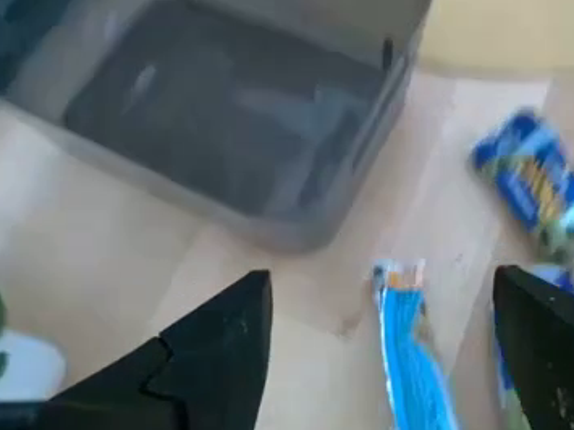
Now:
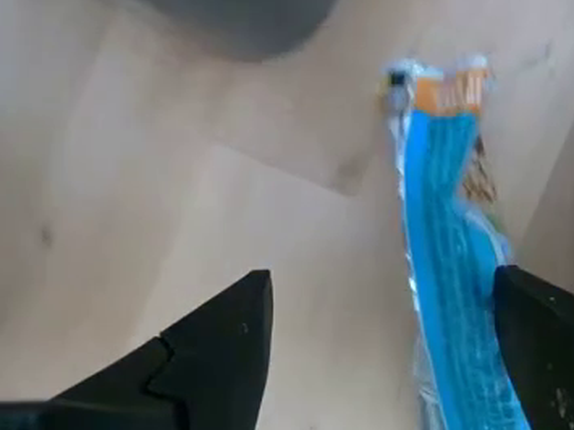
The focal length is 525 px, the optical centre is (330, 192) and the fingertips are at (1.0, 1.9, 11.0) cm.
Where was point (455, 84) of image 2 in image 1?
[409, 273]
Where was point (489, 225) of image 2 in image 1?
[432, 355]
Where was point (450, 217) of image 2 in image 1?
[409, 343]
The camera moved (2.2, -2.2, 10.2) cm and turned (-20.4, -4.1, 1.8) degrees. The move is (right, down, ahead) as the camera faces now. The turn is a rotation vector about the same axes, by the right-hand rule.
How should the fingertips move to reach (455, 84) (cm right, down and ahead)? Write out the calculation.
In image 1: (409, 273)
Lens distortion: small
Corrected for the turn = (409, 273) rotated by (20.4, 4.1, -1.8) degrees = (449, 80)
Disparity in x = 449 - 455 = -6 px, too small to triangulate
Depth by eye ≈ 11.9 cm
Right of the camera = (x - centre x) * depth / focal length = (455 - 330) * 11.9 / 525 = 2.8 cm
Down from the camera = (y - centre y) * depth / focal length = (84 - 192) * 11.9 / 525 = -2.4 cm
Offset = (right, down, depth) - fingertips = (2.8, -2.4, 11.9) - (1.0, 1.9, 11.0) = (1.8, -4.3, 0.9) cm
Between the fingers? no
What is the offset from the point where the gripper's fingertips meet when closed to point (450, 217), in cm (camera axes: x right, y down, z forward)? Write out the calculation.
In image 1: (409, 343)
Lens distortion: small
Corrected for the turn = (409, 343) rotated by (20.4, 4.1, -1.8) degrees = (446, 150)
Disparity in y = 150 - 217 = -67 px
Pixels from centre = 150 - 192 = -42 px
Depth = (focal length * move down - pixels from centre * move ahead) / disparity = (525 * (-2.2) - (-42) * 10.2) / (-67) = (-1155 - (-428.4)) / (-67) = -726.6 / (-67) = 10.8 cm
Right of the camera = (x - centre x) * depth / focal length = (450 - 330) * 10.8 / 525 = 2.5 cm
Down from the camera = (y - centre y) * depth / focal length = (217 - 192) * 10.8 / 525 = 0.5 cm
Offset = (right, down, depth) - fingertips = (2.5, 0.5, 10.8) - (1.0, 1.9, 11.0) = (1.5, -1.4, -0.2) cm
Between the fingers? maybe
